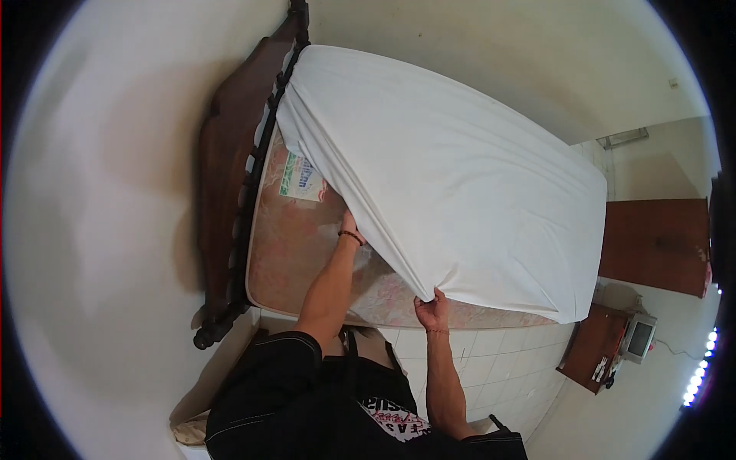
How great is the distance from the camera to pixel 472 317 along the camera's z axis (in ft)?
2.735

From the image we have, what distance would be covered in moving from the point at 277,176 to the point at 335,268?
1.306 ft

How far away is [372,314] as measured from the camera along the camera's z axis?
756mm

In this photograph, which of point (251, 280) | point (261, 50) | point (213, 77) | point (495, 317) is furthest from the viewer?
point (495, 317)

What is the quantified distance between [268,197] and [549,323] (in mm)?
1483

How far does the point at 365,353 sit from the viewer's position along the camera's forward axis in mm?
563

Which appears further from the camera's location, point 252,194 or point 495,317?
point 495,317

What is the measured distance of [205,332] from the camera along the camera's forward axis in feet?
1.528

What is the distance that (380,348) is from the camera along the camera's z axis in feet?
2.075

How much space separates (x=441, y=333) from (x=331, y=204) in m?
0.491

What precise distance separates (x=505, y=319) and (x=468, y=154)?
70.8 cm

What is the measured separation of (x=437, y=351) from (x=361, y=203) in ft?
1.328

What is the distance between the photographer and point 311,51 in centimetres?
68.8

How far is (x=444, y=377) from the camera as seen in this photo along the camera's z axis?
41.3 centimetres

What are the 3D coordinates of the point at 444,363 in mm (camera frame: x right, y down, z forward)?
(171, 289, 442)

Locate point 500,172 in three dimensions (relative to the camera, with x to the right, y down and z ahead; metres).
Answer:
(0.502, -0.223, 0.762)

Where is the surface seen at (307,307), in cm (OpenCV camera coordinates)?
(-10.2, 13.0, 38.9)

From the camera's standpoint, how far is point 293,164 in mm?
704

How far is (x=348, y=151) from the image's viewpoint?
638mm

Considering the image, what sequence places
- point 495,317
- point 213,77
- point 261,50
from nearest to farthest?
point 213,77
point 261,50
point 495,317

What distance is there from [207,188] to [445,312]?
611 mm

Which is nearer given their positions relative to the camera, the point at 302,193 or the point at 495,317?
the point at 302,193

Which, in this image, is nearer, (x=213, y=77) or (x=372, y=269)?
(x=213, y=77)
